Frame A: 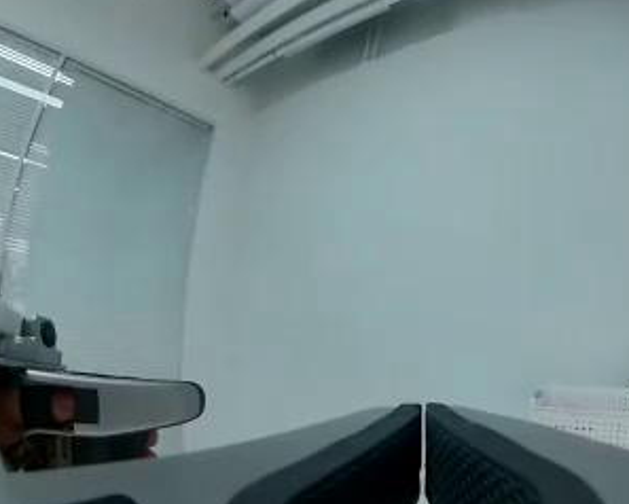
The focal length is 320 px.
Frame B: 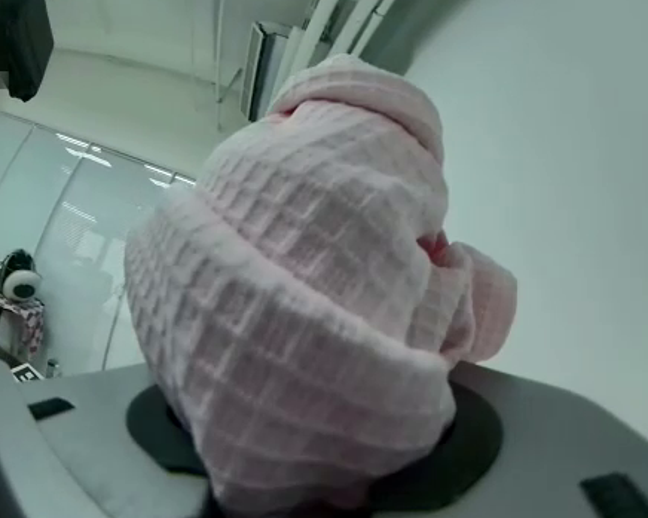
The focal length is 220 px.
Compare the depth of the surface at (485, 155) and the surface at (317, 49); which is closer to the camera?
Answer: The surface at (485, 155).
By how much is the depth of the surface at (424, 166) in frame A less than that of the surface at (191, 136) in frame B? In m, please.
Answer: 0.60 m.
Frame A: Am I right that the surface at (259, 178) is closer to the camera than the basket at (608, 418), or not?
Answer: No.
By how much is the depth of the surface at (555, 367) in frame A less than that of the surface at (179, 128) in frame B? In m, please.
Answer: 1.07 m.
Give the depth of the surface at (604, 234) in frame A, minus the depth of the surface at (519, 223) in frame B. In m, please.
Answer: 0.43 m.
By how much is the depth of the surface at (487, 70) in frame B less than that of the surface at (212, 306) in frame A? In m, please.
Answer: 1.79 m.
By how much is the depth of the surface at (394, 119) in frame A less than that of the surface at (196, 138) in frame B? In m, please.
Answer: 0.45 m.
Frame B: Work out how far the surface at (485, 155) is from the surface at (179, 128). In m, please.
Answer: Roughly 2.74 m.
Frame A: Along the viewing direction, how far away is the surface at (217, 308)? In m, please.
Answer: Roughly 2.25 m.
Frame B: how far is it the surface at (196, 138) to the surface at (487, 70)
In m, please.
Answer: Roughly 2.56 m.
